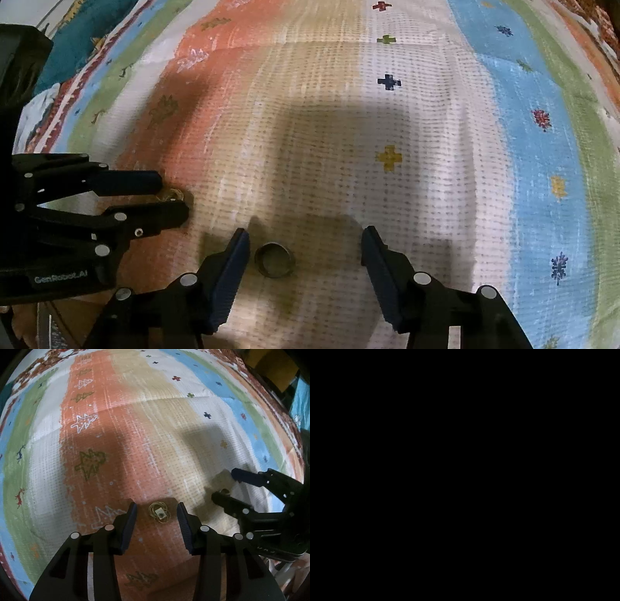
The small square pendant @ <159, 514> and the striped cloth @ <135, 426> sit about 110 mm from each other.
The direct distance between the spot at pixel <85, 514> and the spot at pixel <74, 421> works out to 130 mm.
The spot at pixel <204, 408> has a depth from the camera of 176 mm.
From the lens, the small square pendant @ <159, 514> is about 121 mm away.
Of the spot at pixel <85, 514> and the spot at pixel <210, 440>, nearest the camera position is the spot at pixel <85, 514>.
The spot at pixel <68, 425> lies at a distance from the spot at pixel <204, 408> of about 225 mm.
